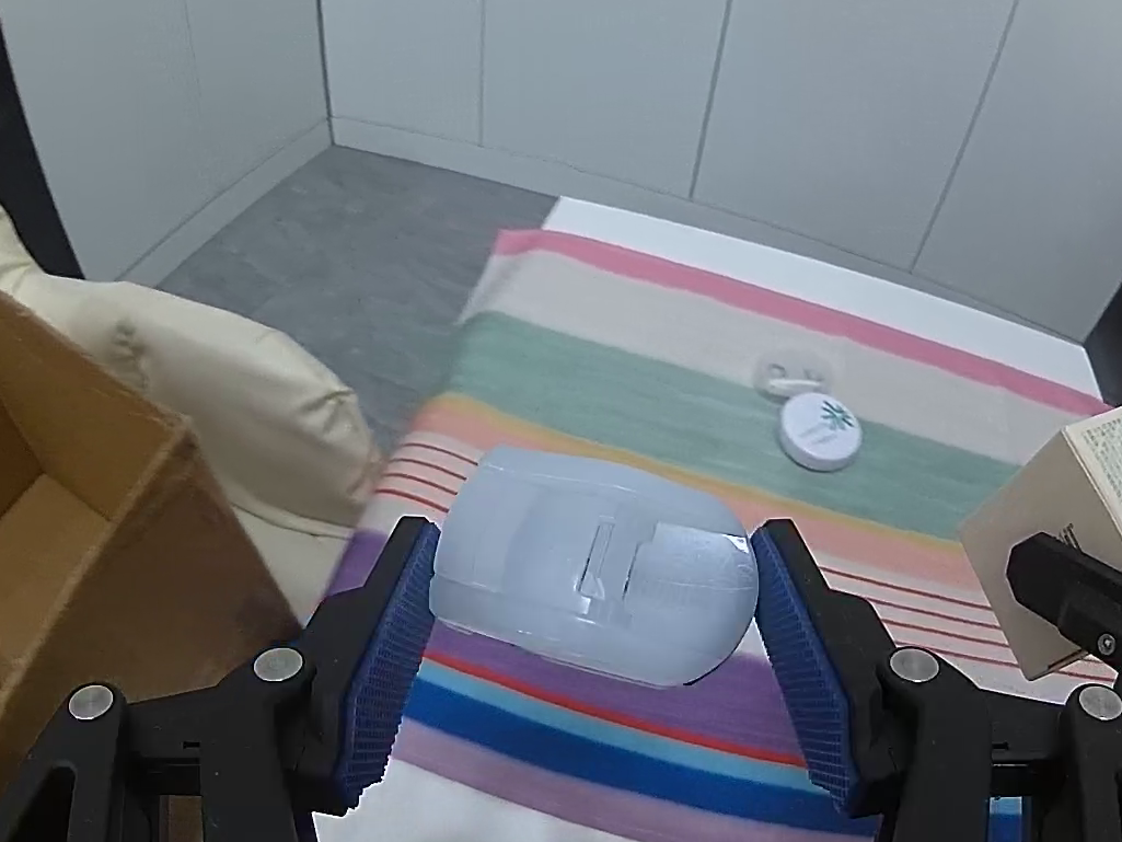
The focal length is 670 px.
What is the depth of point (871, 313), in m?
0.526
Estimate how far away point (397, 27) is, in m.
1.246
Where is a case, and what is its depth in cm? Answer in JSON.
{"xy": [593, 580], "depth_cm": 10.8}
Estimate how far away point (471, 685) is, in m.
0.299
